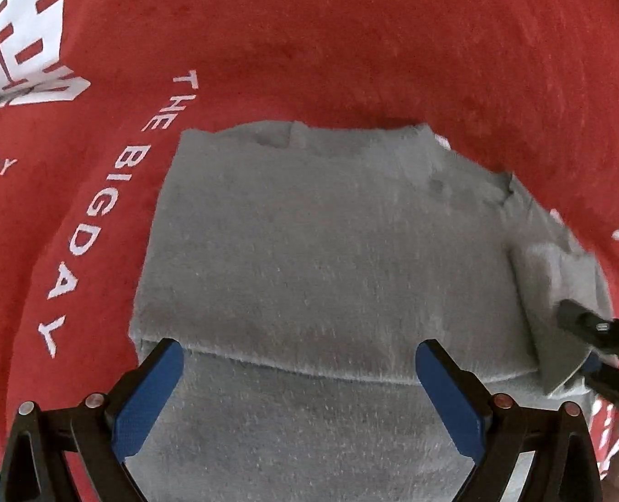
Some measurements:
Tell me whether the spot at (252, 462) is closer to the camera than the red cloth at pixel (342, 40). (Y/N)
Y
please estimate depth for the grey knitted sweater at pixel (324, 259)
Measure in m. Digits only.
0.164
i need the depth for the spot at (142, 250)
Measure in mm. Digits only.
169
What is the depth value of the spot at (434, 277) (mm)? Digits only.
169
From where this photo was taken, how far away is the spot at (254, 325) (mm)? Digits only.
144
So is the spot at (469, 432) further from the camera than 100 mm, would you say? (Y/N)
N
